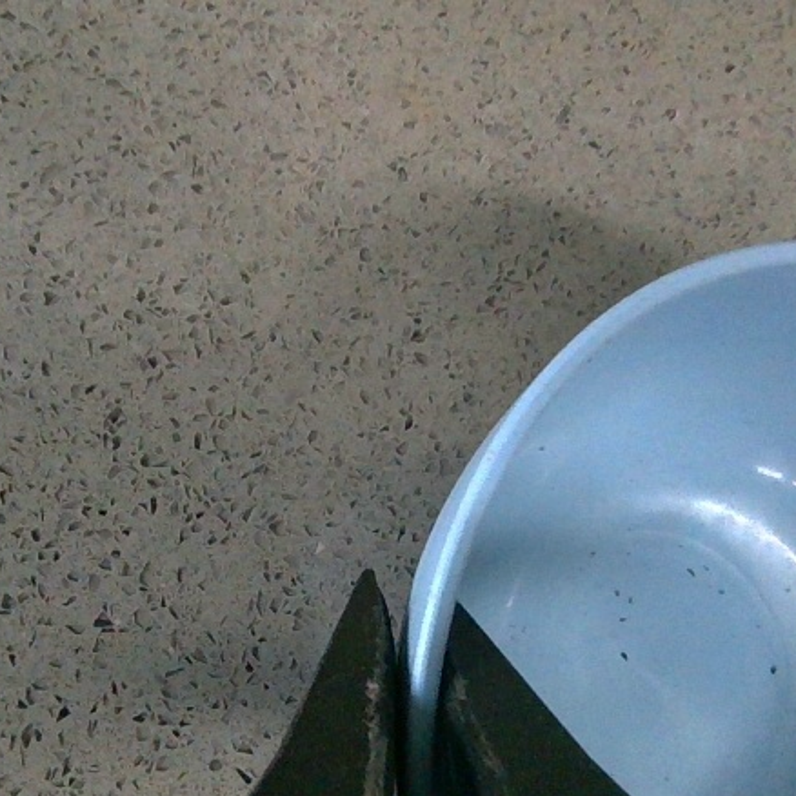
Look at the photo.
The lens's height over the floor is 5.6 inches.
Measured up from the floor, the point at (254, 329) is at 0.0 inches.
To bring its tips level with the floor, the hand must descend 1.6 inches.
